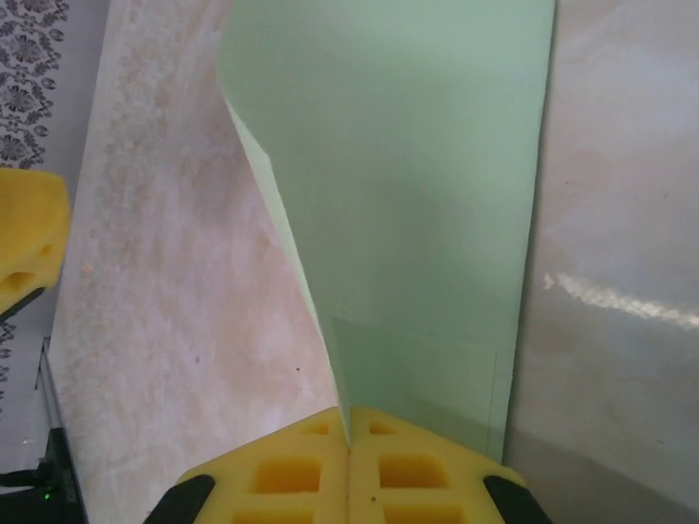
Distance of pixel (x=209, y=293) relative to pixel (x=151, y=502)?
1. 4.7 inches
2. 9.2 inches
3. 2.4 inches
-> 1.
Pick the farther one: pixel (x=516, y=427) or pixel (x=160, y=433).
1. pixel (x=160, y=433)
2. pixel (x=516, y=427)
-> 1.
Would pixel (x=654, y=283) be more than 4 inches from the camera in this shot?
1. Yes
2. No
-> 2.
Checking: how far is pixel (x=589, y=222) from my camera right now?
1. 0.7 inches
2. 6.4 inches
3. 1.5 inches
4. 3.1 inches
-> 4.
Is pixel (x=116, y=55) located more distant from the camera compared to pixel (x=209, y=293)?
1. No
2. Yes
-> 2.
